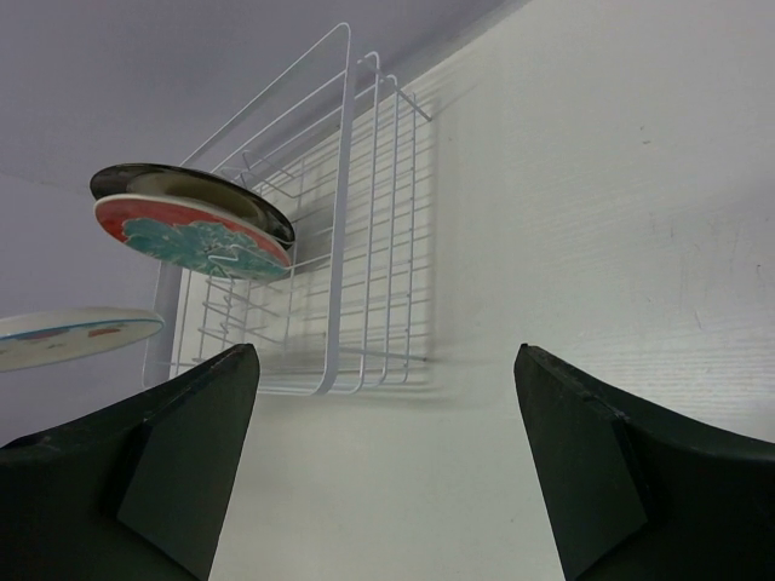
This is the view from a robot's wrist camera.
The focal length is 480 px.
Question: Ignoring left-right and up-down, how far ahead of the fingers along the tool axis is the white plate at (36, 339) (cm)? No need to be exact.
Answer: That'd be 14 cm.

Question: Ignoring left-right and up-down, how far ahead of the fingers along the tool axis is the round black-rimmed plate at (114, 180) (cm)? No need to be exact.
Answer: That'd be 30 cm.

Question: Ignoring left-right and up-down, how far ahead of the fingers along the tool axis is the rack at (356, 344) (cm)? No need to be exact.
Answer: That'd be 19 cm.

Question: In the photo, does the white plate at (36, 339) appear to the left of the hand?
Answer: yes

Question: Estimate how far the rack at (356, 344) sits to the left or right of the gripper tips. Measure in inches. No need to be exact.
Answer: Approximately 1 in to the left.

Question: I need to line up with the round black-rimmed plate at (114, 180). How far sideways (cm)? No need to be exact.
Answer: 27 cm to the left, approximately.

